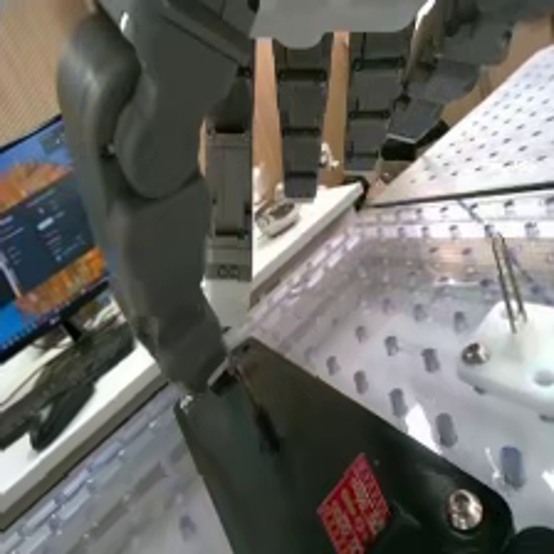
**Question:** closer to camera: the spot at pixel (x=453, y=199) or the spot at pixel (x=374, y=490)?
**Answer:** The spot at pixel (x=374, y=490).

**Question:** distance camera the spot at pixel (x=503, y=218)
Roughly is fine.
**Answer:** ~22 cm.

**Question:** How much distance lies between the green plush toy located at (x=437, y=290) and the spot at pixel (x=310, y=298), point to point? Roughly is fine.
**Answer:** Not found.

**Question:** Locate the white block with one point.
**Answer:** (x=528, y=359)

